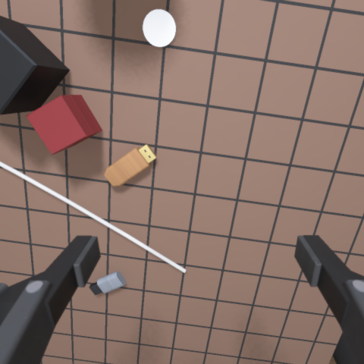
Seen from the camera, the cube near x=5, y=63 lies at a depth of 0.176 meters.
In this image, the depth of the block near x=63, y=122 is roughly 0.199 meters.
From the camera's viewpoint, the farther of the coin near x=159, y=28 and the plug near x=129, y=165 is the plug.
